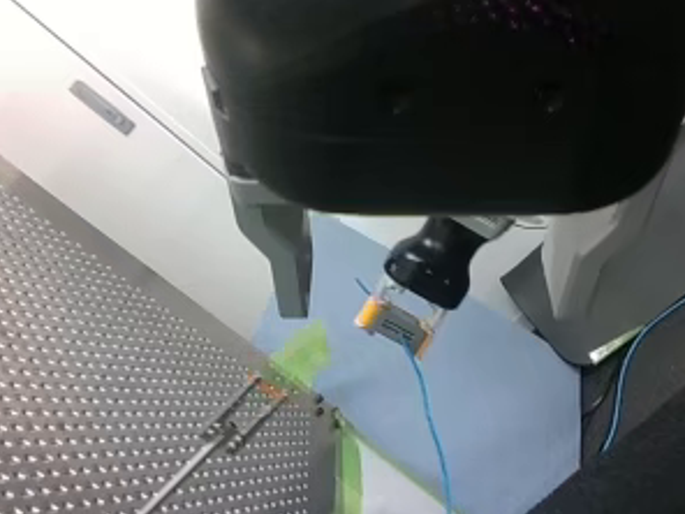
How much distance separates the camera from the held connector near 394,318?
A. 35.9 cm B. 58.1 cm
B.
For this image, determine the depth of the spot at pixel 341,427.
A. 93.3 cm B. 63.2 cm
A.
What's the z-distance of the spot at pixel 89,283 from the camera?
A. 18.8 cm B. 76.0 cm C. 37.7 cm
B.
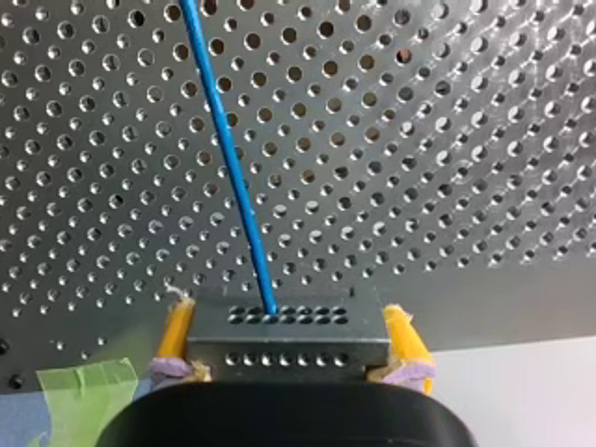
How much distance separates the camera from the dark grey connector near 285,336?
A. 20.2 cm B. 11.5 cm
B.
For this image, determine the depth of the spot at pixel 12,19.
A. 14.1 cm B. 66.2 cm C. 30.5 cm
C.
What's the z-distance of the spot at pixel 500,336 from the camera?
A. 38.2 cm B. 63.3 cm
A.
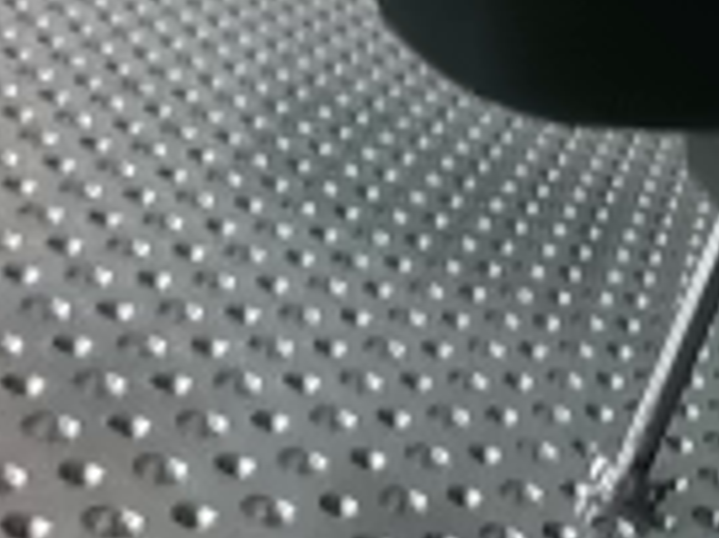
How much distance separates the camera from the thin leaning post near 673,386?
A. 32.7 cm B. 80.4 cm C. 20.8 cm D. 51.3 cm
A.
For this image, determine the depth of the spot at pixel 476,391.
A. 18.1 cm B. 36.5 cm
B.
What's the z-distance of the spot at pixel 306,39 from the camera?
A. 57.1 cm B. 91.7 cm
A.
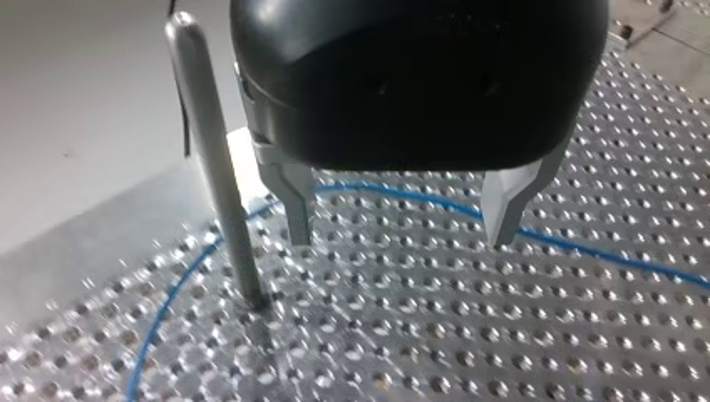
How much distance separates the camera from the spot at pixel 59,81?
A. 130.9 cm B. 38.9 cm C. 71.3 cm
B.
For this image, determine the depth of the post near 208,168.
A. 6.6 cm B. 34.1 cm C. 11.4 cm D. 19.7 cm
D.
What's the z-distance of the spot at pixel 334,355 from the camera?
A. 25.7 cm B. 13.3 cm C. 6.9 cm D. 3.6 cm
A.
